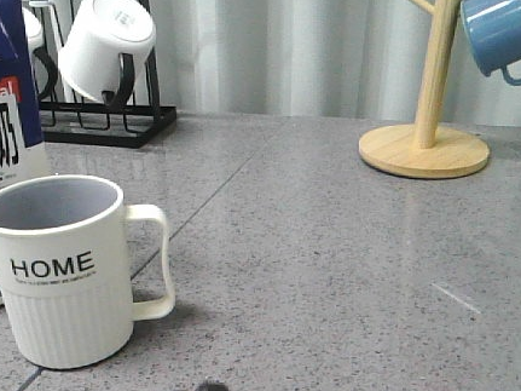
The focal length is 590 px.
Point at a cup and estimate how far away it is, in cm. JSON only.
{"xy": [55, 230], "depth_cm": 31.3}
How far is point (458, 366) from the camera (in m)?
0.345
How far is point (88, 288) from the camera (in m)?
0.338
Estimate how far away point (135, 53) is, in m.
0.637
